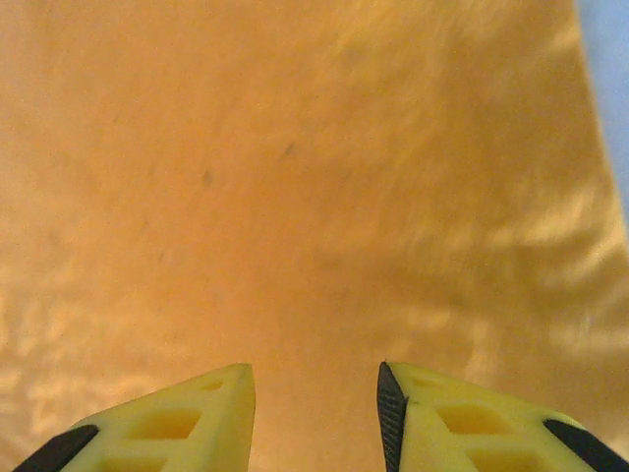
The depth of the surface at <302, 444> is sixteen centimetres.
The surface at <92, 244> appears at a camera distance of seventeen centimetres.
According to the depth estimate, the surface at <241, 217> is thirteen centimetres from the camera.
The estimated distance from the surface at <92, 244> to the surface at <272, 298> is nine centimetres.
